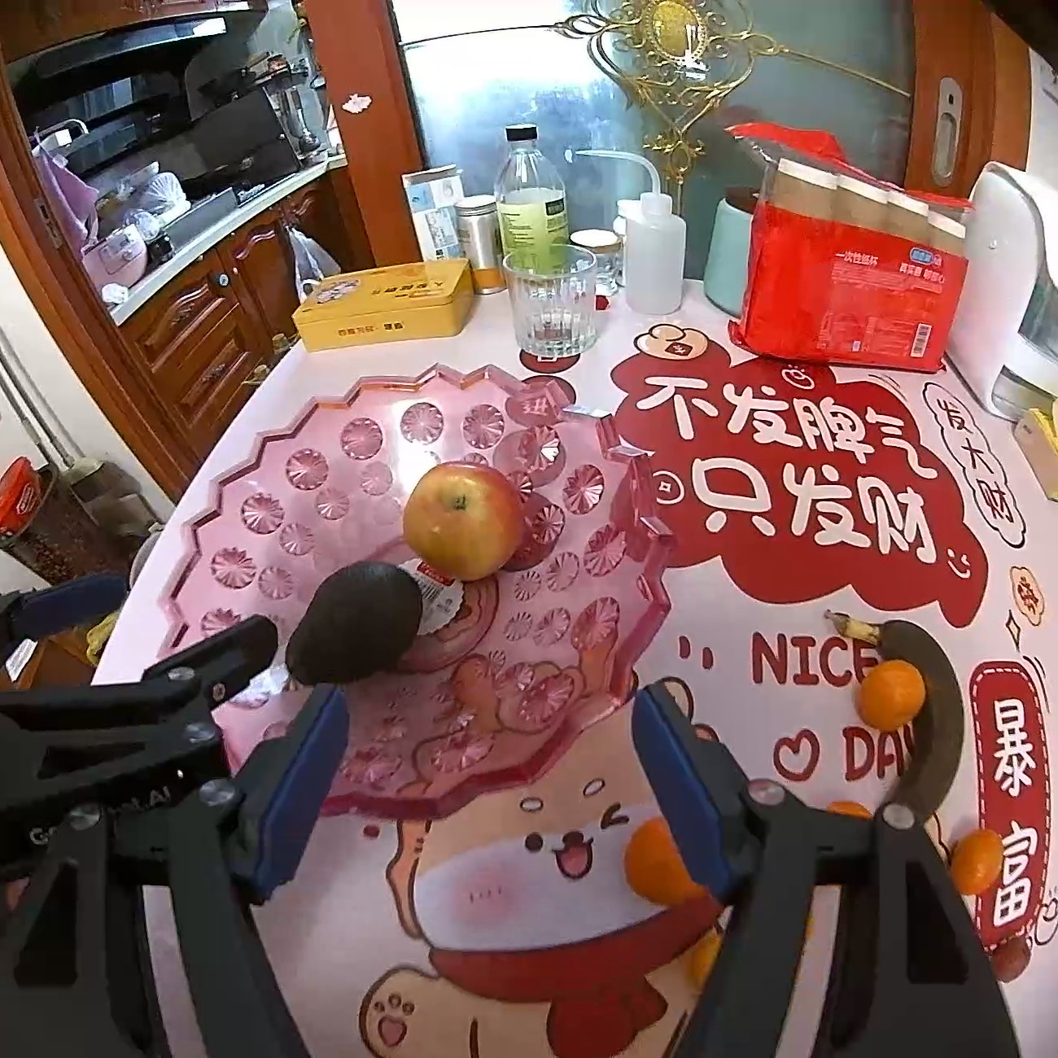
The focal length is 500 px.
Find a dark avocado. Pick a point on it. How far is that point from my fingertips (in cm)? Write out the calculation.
Where the fingertips would meet: pixel (494, 697), depth ≈ 12.9 cm
Dark avocado: pixel (359, 622), depth ≈ 24.0 cm
Ahead = object depth - fingertip depth = 24.0 - 12.9 = 11.1 cm
Right of the fingertips ≈ -6.6 cm
Down from the fingertips ≈ -0.5 cm
Total distance = √(ahead² + right² + down²) = √(11.1² + (-6.6)² + (-0.5)²) = 12.9 cm
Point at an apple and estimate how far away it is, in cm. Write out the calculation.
Pixel: (463, 519)
Edge pixels: (419, 480), (509, 557)
Size in the image = √((509 - 419)² + (557 - 480)²) = 118 px
True size ≈ 6.5 cm
Depth = focal length · true size / size in the image = 500 · 6.5 / 118 = 27.5 cm
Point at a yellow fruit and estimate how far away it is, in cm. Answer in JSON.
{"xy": [893, 692], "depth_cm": 19.1}
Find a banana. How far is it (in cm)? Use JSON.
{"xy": [902, 640], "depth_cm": 21.5}
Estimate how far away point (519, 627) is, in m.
0.269
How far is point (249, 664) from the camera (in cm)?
13.1
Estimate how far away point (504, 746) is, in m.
0.192
